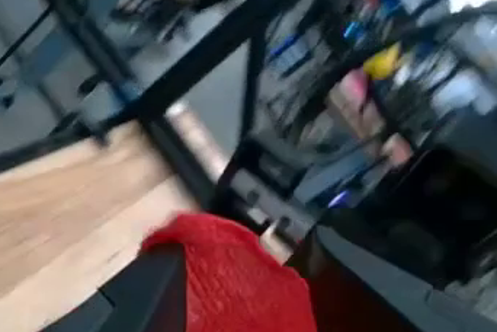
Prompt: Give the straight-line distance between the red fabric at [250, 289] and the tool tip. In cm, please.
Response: 1.3 cm

